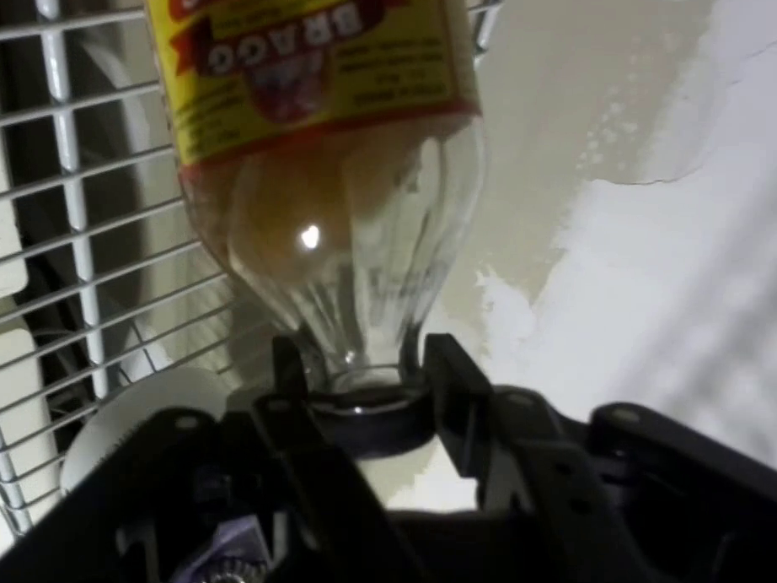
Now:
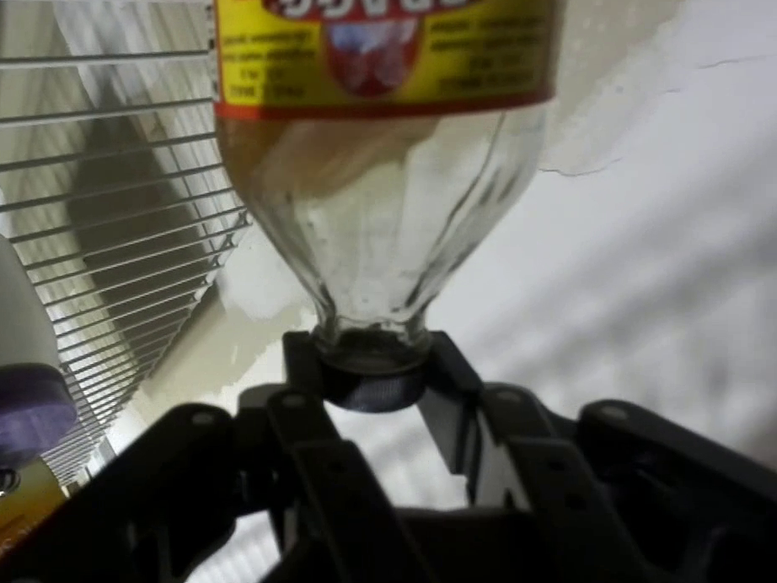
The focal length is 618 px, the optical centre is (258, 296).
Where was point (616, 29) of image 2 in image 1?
[660, 54]
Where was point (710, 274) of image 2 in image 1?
out of view
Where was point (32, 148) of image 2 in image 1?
[189, 312]
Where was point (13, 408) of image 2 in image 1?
hidden
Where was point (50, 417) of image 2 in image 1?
hidden
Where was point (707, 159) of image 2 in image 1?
out of view
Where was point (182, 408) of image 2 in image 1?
on the gripper
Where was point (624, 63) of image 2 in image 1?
[680, 77]
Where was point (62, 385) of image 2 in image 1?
hidden
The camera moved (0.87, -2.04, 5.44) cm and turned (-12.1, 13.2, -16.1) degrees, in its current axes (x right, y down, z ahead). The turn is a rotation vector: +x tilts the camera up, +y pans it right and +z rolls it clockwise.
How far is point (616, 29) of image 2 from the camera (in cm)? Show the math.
In image 1: (660, 54)
Lens distortion: small
Without the rotation = (660, 54) rotated by (12.1, -13.2, 16.1) degrees = (570, 35)
Parallax in x = 570 - 616 = -46 px
Pixels from centre = 570 - 258 = 312 px
Depth = (focal length × move right - pixels from centre × move ahead) / parallax = (618 × 0.87 - 312 × 5.44) / (-46) = (537.66 - 1697.28) / (-46) = -1159.62 / (-46) = 25.2 cm
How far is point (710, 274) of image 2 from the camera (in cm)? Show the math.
In image 1: out of view, so can't triangulate
Depth ≈ 25.3 cm
